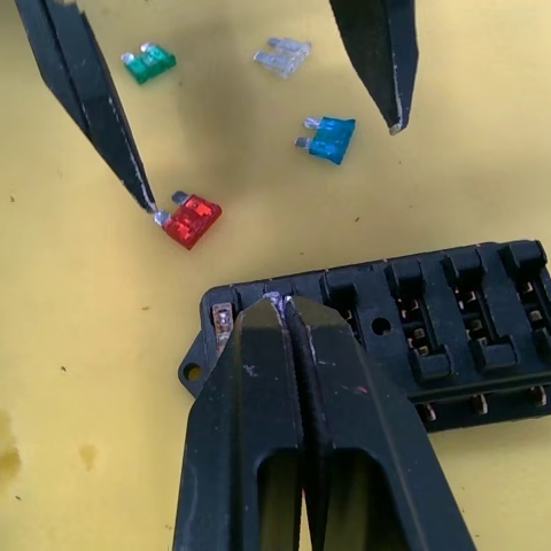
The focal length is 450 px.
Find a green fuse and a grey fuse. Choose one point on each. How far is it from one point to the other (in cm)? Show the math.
Green fuse: pixel (149, 67), depth ≈ 18.3 cm
Grey fuse: pixel (284, 54), depth ≈ 18.7 cm
Gap across the image ≈ 5.6 cm
Depth gap = 18.7 - 18.3 = 0.4 cm
Straight-line distance = √(gap across the image² + depth gap²) = √(5.6² + 0.4²) = 5.6 cm
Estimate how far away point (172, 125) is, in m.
0.175
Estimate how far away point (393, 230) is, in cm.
15.4
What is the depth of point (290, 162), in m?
0.167
